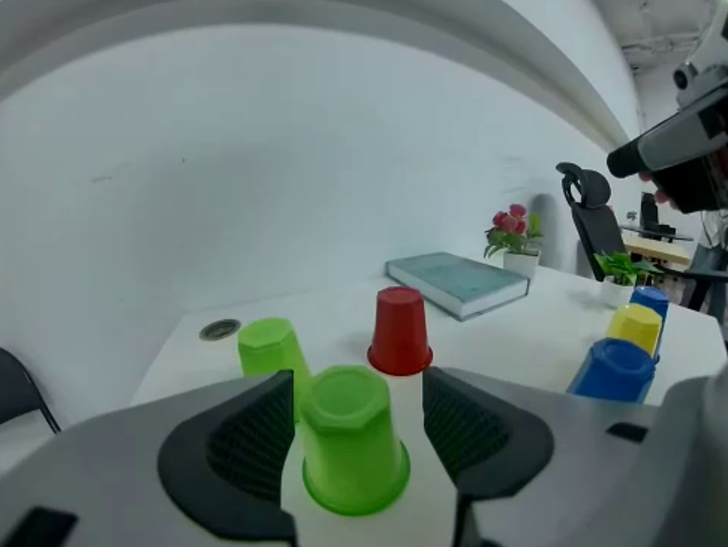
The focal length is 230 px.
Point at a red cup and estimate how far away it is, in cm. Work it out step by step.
Location: (399, 351)
Edge pixels: (375, 326), (425, 335)
Span in pixels = √((425 − 375)² + (335 − 326)²) = 51 px
Real span ≈ 5.1 cm
Distance = focal length × real span ÷ span in pixels = 230 × 5.1 ÷ 51 = 23.0 cm
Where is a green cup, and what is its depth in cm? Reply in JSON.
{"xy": [355, 459], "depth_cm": 8.0}
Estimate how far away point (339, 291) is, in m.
0.45
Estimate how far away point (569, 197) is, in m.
0.64
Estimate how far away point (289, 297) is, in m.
0.43
